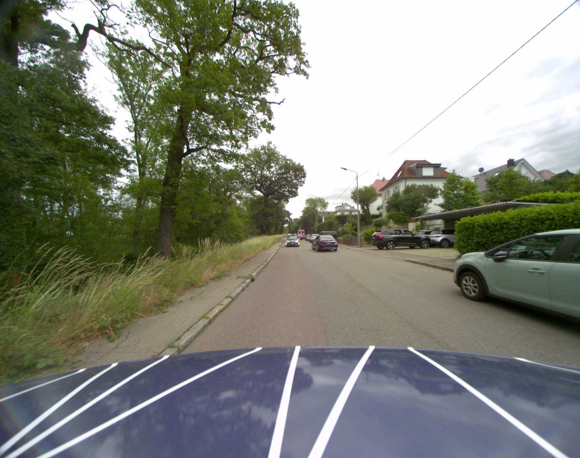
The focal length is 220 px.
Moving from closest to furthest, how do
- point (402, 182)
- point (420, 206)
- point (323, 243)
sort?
point (323, 243) < point (420, 206) < point (402, 182)

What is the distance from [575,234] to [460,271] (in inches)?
140

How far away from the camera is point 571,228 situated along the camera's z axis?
5.28 metres

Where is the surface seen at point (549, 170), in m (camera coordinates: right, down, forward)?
(61.88, -13.86, 50.17)

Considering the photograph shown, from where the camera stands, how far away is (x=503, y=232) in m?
7.31

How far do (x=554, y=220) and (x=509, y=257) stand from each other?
3.99 meters

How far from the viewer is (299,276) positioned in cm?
883

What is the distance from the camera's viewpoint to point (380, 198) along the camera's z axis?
151 ft

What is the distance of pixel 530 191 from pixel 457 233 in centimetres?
2900

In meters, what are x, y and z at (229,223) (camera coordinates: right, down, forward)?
(-6.57, -0.55, 24.29)

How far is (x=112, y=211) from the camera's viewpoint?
2068 cm

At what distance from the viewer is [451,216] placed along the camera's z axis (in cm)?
1878

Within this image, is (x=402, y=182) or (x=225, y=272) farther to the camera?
(x=402, y=182)

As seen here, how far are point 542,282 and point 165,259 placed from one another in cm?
1383

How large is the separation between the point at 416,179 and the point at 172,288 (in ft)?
118

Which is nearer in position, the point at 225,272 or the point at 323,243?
the point at 225,272

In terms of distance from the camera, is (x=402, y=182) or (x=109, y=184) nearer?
(x=109, y=184)

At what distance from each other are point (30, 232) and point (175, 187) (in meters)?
6.10

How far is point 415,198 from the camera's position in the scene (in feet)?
86.6

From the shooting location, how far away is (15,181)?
4345mm

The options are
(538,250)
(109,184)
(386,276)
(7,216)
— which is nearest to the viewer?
(538,250)

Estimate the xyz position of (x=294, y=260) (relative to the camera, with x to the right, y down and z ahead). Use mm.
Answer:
(337, 2068, 14240)

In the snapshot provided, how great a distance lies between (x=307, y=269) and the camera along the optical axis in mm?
10523
